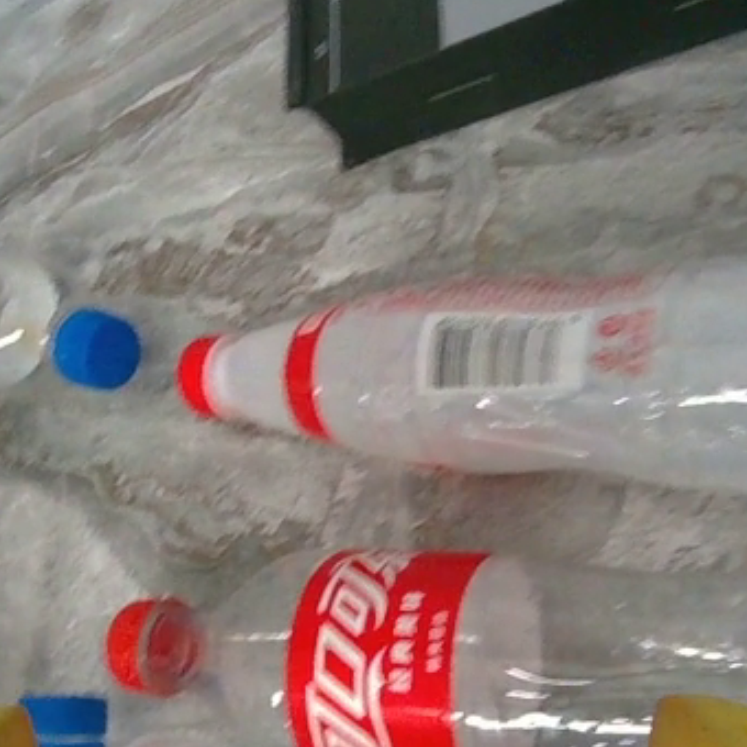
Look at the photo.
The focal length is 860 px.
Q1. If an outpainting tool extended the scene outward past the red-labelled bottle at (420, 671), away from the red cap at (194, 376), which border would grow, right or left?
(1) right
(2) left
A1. 1

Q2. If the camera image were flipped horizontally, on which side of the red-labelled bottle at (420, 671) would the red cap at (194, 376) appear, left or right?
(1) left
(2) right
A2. 2

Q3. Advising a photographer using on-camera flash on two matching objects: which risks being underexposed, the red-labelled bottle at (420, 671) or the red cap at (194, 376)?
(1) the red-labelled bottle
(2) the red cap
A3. 2

